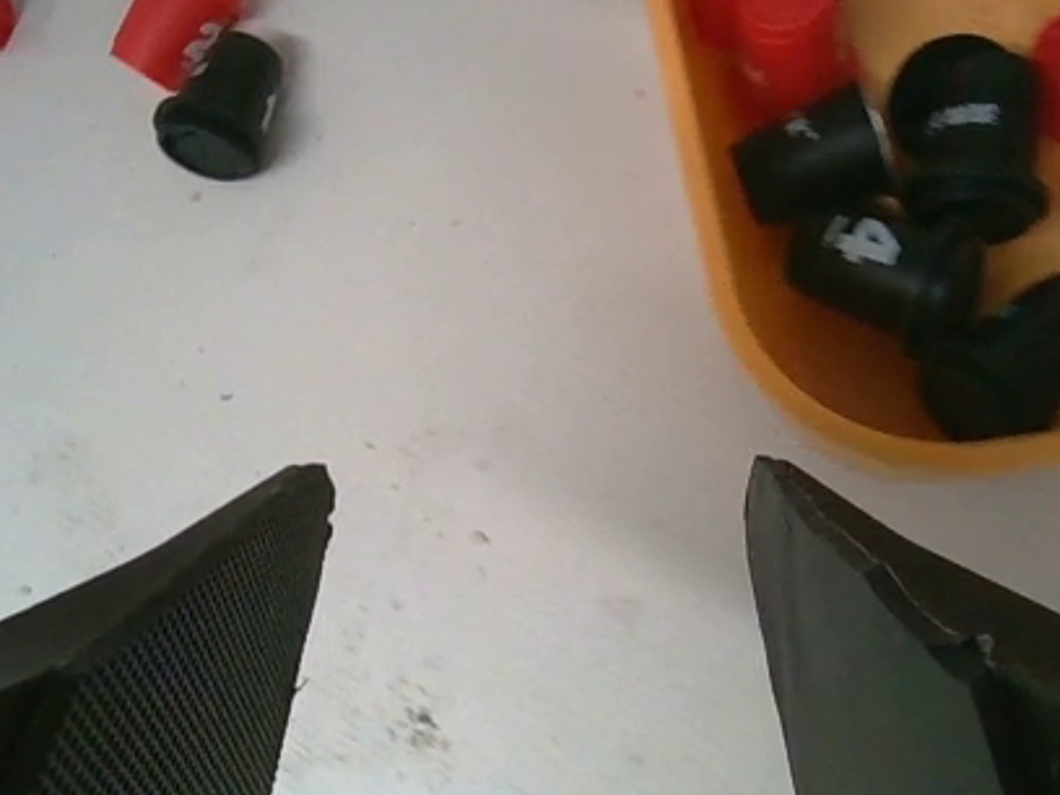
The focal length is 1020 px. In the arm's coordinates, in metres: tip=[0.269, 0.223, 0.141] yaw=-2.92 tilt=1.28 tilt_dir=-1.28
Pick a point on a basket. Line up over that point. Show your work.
Basket: pixel (874, 396)
Going straight down, the gripper lands at: (637, 623)
Error right in the image ≈ 0.066 m
Error up in the image ≈ 0.055 m
Image right, in the arm's axes = (cos(yaw), sin(yaw)) = (cos(-2.92), sin(-2.92)) = (-0.976, -0.220)
Image up, in the arm's axes = (-sin(yaw), cos(yaw)) = (0.220, -0.976)
Move = error right · image right + error up · image up = 0.066 · (-0.976, -0.220) + 0.055 · (0.220, -0.976) = (-0.052, -0.068) m
Goal = tip + move = (0.269, 0.223) + (-0.052, -0.068) = (0.217, 0.155) m
Length of the move = √((-0.052)² + (-0.068)²) = 0.086 m
Lined up already (within 0.02 m)? 0.086 ≥ 0.02, so no
